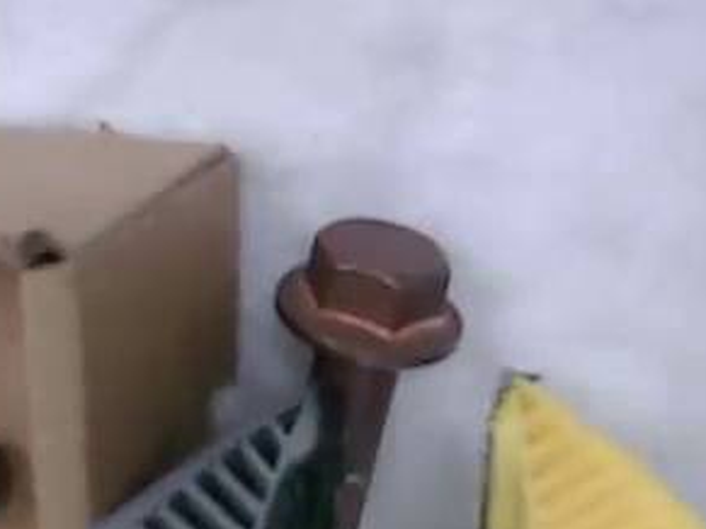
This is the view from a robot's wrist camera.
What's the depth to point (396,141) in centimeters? 12.9cm
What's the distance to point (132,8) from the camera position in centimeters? 12.9cm
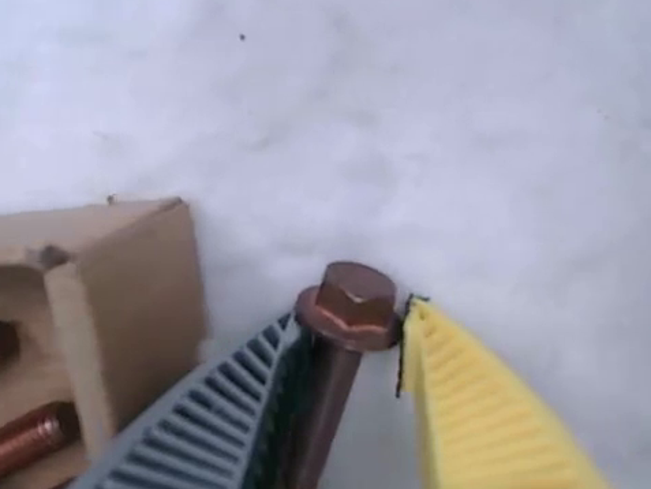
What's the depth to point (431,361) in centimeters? 11.0cm
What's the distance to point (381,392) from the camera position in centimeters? 15.2cm
